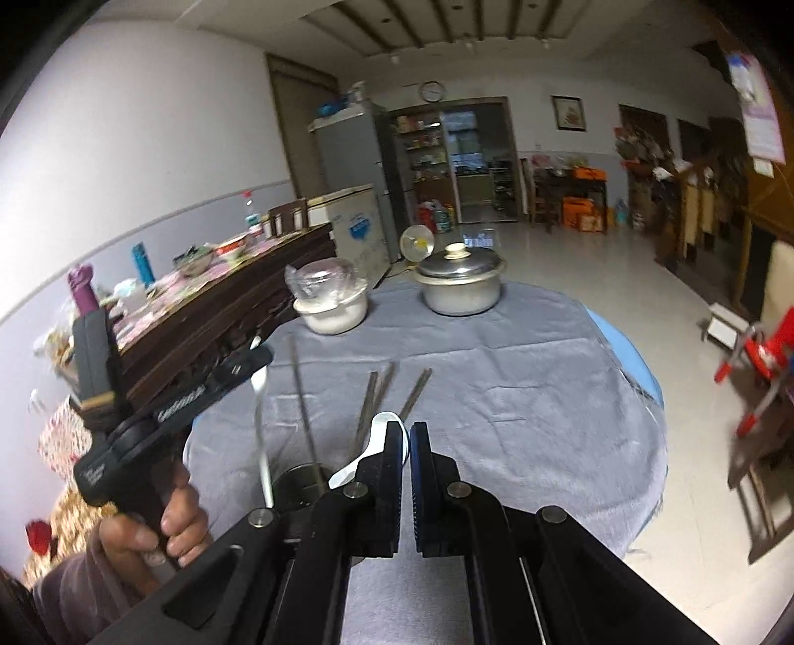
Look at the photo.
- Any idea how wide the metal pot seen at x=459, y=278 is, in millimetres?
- It measures about 191 millimetres.
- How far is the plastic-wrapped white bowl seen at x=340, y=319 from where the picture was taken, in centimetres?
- Approximately 67.3 centimetres.
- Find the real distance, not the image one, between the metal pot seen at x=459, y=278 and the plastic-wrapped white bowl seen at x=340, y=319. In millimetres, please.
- Straight line: 275 millimetres.
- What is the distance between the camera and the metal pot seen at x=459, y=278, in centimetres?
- Estimated at 59.7 centimetres.
